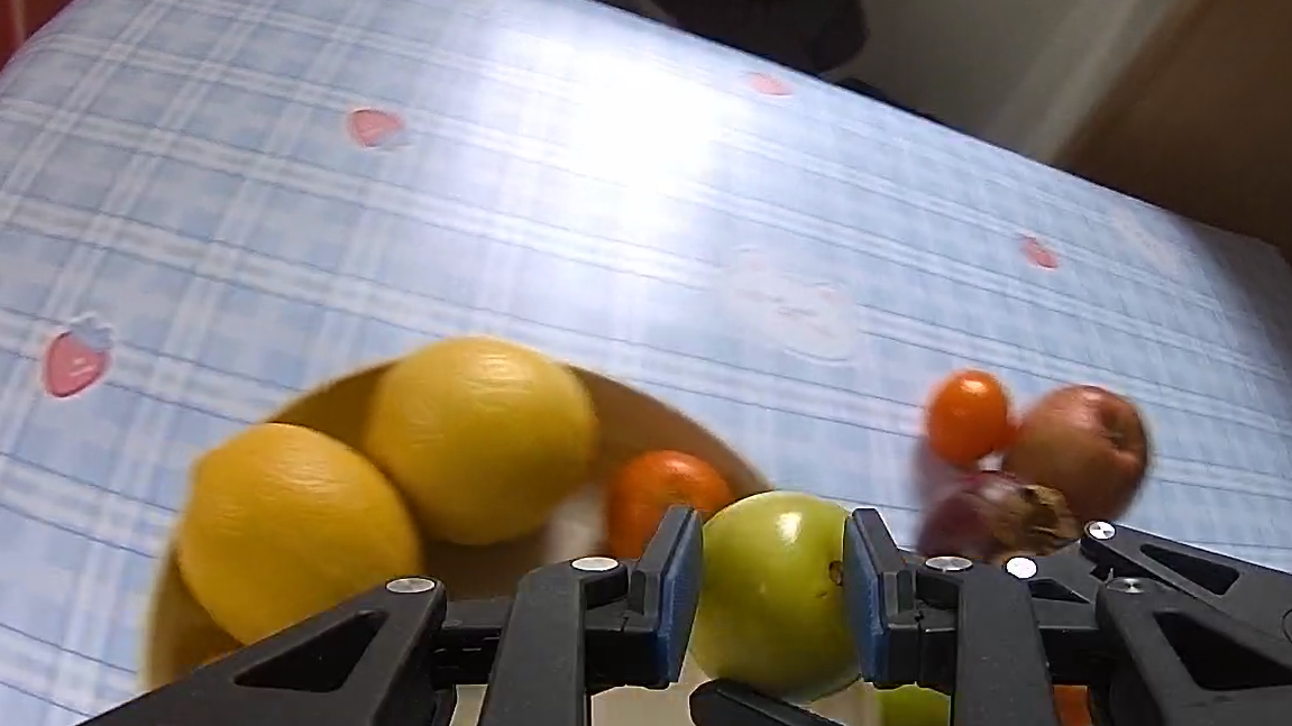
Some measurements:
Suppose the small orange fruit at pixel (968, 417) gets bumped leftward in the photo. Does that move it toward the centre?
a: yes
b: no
a
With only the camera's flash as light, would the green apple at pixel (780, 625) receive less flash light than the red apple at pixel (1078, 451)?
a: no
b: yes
a
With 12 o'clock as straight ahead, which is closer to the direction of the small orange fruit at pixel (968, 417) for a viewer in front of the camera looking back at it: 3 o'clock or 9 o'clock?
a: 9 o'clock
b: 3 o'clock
a
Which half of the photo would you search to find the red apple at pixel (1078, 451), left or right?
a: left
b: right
b
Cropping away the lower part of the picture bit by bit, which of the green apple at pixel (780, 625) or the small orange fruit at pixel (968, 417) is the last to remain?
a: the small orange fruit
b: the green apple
a
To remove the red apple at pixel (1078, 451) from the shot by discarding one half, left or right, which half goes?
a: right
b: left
a
